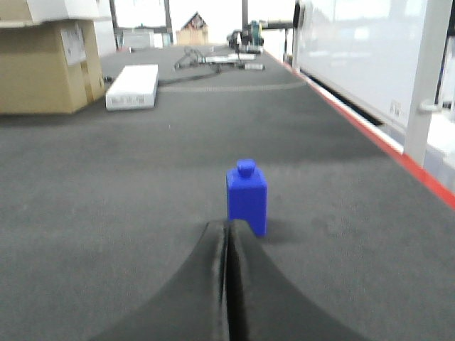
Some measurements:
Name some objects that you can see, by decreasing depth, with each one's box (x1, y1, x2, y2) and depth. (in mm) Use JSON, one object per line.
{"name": "white box", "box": [106, 65, 159, 110], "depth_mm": 1301}
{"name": "cardboard box", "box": [0, 21, 105, 114], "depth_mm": 983}
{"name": "blue block", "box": [226, 159, 267, 237], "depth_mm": 418}

